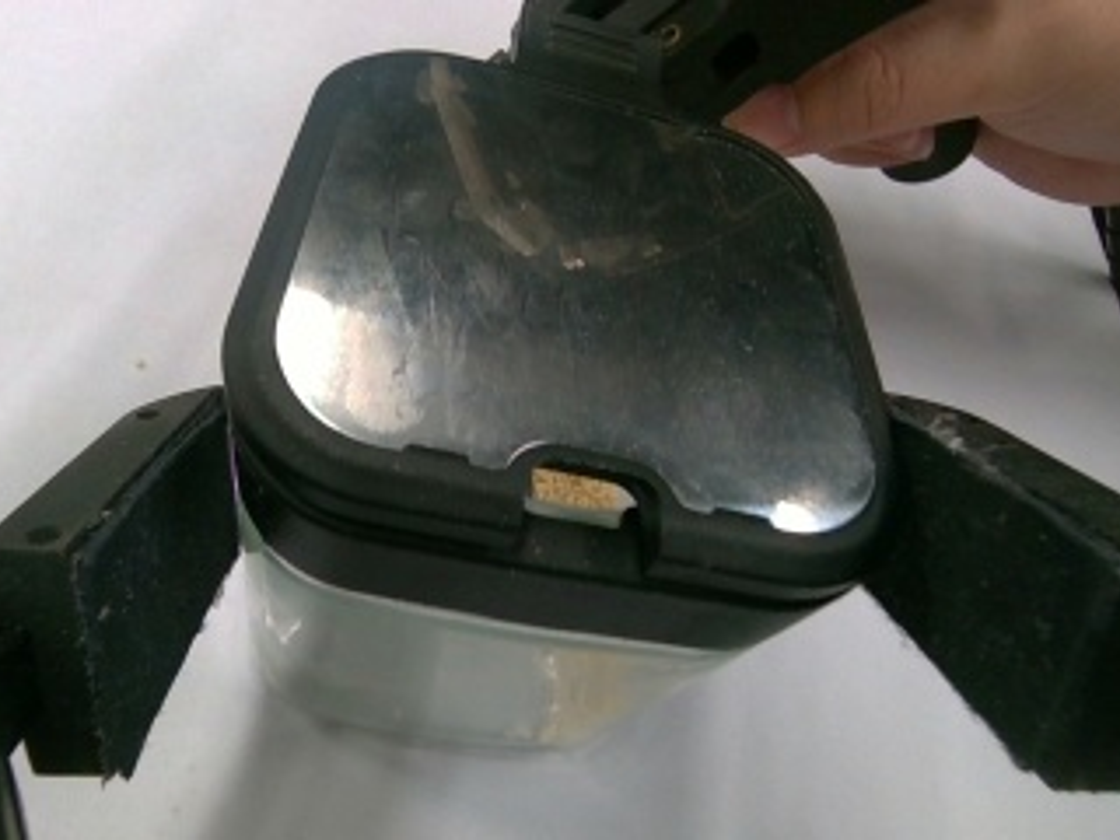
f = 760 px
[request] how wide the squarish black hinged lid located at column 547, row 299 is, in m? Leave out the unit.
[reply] 0.070
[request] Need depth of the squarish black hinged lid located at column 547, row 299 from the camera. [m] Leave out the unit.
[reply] 0.082
